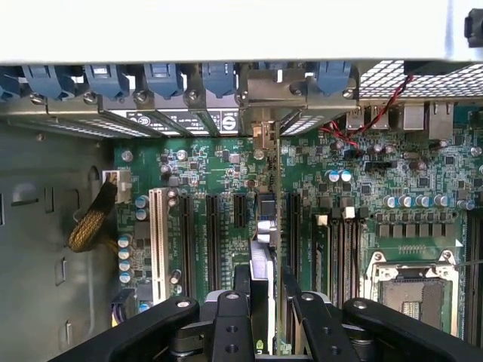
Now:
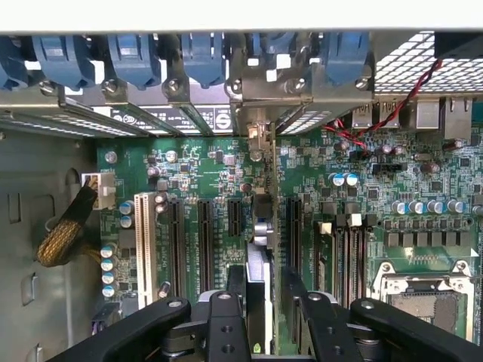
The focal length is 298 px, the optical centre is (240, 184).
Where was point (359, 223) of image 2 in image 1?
[352, 215]
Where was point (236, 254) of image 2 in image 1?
[241, 244]
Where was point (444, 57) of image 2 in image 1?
[412, 74]
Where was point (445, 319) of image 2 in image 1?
[432, 304]
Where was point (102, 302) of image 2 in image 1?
[119, 288]
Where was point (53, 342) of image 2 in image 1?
[79, 321]
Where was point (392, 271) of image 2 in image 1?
[383, 259]
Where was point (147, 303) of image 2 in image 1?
[160, 288]
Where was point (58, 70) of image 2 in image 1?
[102, 84]
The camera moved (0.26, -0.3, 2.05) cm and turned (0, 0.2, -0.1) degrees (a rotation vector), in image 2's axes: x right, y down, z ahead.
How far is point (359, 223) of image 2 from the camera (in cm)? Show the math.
Match in image 1: (352, 215)
Lens distortion: small
Corrected for the turn = (352, 215) rotated by (0, -0.2, 0.1) degrees = (351, 215)
Disparity in x = 351 - 359 = -8 px, too small to triangulate
Estimated depth ~ 19.2 cm
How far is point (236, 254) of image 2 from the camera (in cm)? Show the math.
Match in image 1: (241, 244)
Lens distortion: small
Corrected for the turn = (241, 244) rotated by (0, -0.2, 0.1) degrees = (240, 244)
Disparity in y = 244 - 254 = -10 px
Pixels from centre = 244 - 184 = 60 px
Depth = (focal length * move down - pixels from centre * move ahead) / disparity = (298 * (-0.3) - 60 * 2.05) / (-10) = (-89.4 - 123) / (-10) = -212.4 / (-10) = 21.2 cm
